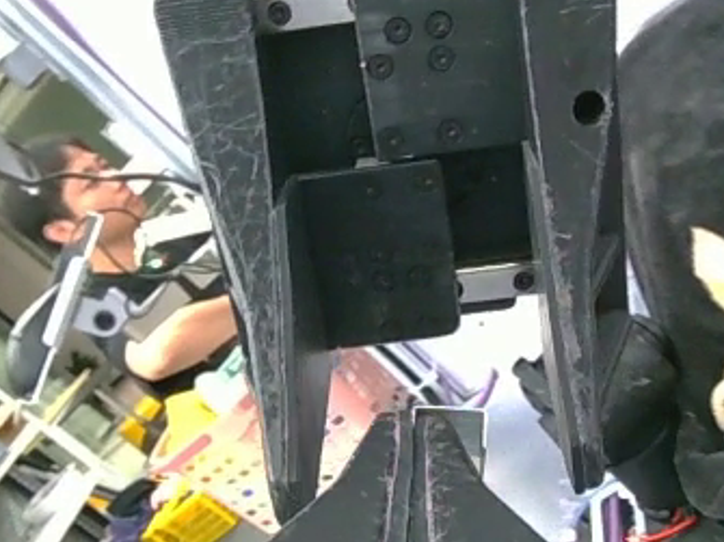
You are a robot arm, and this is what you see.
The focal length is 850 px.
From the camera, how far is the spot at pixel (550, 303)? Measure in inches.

6.7 inches

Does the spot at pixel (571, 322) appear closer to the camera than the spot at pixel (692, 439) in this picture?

yes

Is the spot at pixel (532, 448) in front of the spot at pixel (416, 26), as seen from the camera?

no

